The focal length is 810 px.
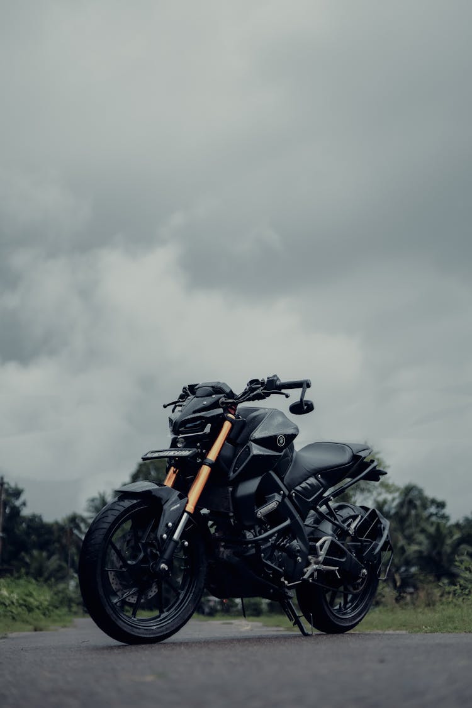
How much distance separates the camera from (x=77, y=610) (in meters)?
43.2

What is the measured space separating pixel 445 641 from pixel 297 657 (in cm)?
174

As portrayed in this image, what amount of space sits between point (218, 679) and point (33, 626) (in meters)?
14.5

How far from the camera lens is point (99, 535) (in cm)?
512

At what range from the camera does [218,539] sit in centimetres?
582

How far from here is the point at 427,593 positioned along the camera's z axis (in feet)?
60.1

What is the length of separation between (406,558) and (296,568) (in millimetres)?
44726

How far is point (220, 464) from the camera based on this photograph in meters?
5.94

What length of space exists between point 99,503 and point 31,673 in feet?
191

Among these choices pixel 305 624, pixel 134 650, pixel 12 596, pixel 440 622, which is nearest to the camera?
pixel 134 650

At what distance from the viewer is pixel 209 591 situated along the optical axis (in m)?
5.98

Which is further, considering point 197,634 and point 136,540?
point 197,634

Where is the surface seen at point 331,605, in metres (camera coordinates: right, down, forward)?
(0.81, 2.13, 6.88)

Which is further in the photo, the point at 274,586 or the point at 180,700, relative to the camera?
the point at 274,586

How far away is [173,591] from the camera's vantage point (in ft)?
18.4

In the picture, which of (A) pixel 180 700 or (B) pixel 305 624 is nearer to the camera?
(A) pixel 180 700

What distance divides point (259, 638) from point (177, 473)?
1.32 metres

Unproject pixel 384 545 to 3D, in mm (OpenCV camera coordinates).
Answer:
(1335, 1716, 7297)

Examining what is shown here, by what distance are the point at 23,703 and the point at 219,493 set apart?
3.20m

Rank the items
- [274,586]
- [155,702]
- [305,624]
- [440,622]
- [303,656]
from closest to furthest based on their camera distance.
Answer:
[155,702] → [303,656] → [274,586] → [440,622] → [305,624]

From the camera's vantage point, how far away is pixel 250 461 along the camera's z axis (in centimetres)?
600

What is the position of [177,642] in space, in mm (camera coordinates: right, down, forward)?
(-387, 1922, 5414)

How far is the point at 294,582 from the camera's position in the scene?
6.16 meters
